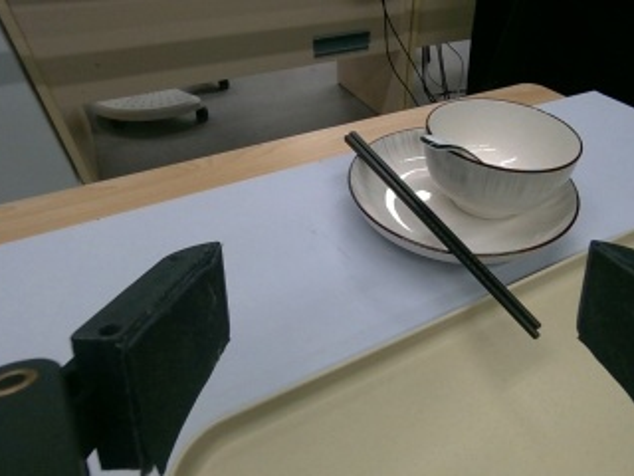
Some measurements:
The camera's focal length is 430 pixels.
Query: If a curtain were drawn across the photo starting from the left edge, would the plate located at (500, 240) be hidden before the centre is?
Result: no
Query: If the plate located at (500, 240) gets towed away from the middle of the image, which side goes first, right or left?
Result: right
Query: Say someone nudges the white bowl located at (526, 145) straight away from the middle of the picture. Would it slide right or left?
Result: right
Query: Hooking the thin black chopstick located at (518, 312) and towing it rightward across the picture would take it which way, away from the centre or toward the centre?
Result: away from the centre
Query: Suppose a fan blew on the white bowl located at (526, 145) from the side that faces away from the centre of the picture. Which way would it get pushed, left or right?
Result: left
